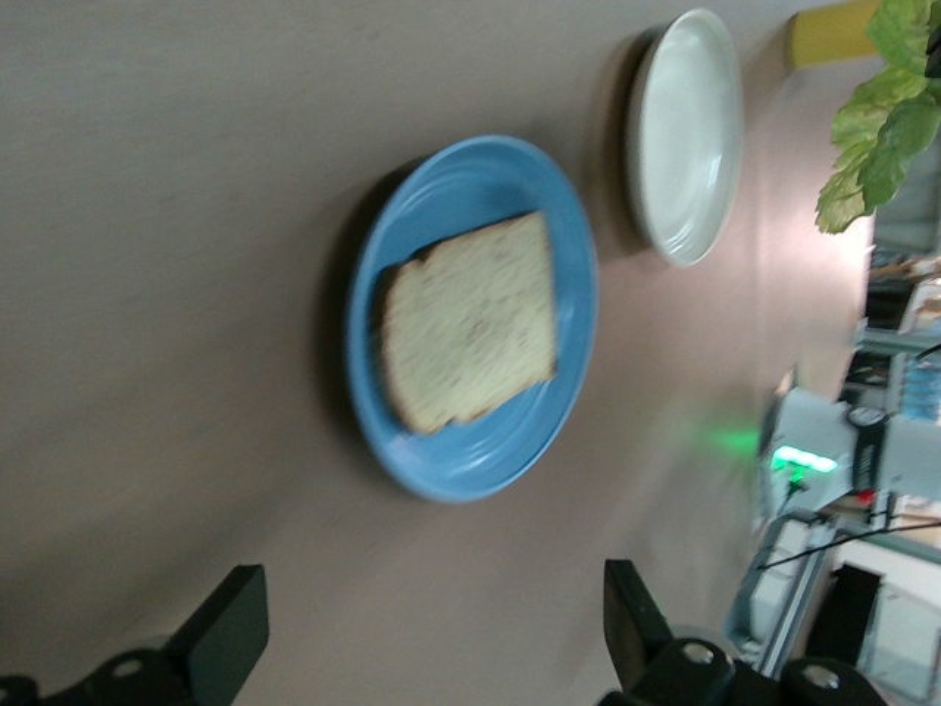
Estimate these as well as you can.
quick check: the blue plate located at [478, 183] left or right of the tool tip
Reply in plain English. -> Aligning the TCP with the blue plate located at [478, 183] requires a shift to the right.
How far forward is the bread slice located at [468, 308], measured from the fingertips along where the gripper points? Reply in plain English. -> Ignoring sideways offset, the bread slice located at [468, 308] is ahead of the fingertips along the gripper's pointing direction by 15.4 cm.
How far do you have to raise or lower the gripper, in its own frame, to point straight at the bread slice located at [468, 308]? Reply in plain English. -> The up/down move of the end effector in its own frame that lines it up with the bread slice located at [468, 308] is 7.7 cm up.
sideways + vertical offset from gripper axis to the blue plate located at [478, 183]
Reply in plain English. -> To line the gripper up with the blue plate located at [478, 183] in its own frame, it should move 1.2 cm to the right and 14.6 cm up.
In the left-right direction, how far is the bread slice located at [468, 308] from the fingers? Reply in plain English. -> The sideways correction needed to align the end effector with the bread slice located at [468, 308] is 0.6 cm to the right.
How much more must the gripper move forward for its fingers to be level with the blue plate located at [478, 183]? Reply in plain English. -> The along-axis distance from the fingertips to the blue plate located at [478, 183] works out to 16.6 cm.
